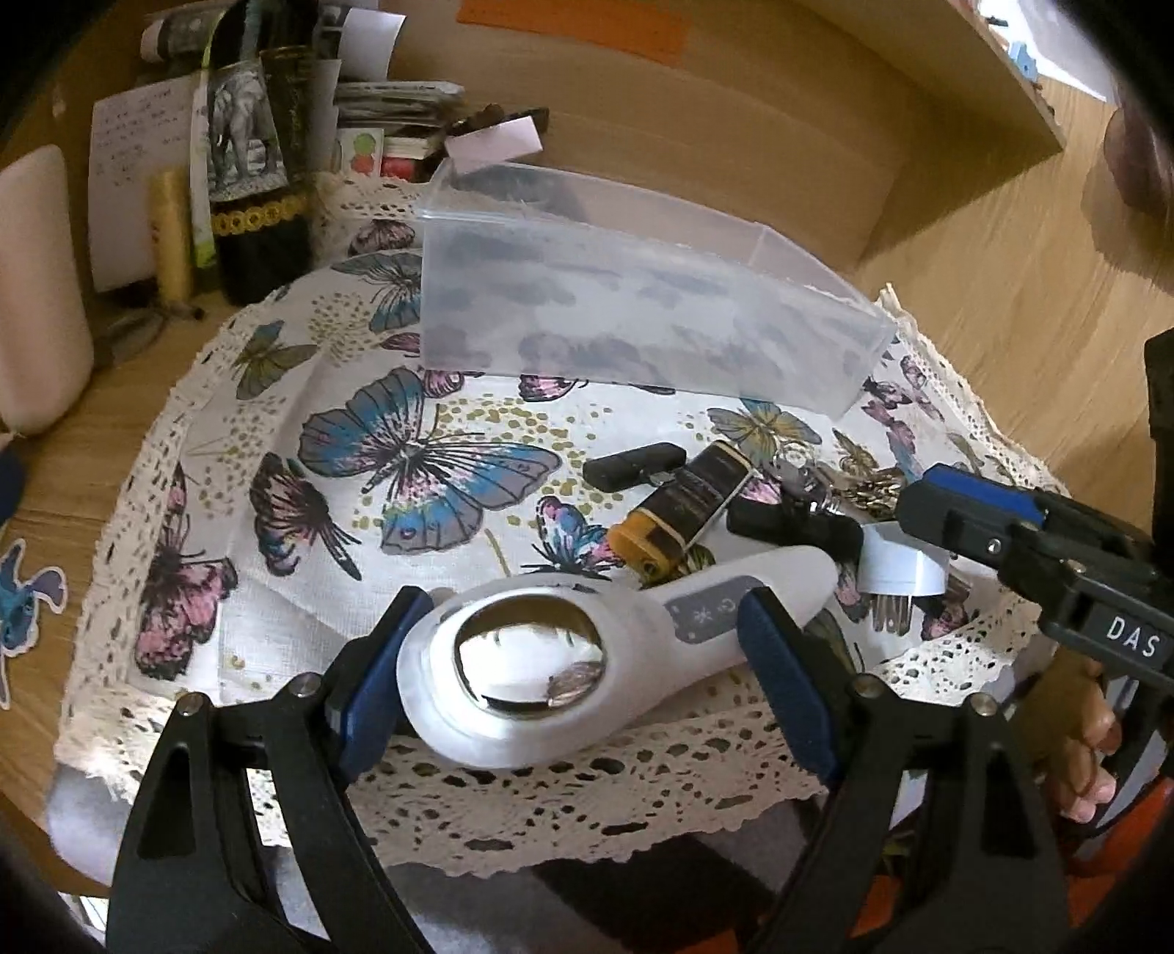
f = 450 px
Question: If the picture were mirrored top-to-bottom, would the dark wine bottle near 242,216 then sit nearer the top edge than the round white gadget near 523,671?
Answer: No

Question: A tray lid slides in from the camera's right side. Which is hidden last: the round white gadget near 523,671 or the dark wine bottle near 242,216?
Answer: The dark wine bottle

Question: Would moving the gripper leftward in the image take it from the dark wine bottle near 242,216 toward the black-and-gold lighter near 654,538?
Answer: No

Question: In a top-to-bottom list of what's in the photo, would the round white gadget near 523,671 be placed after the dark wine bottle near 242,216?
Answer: Yes

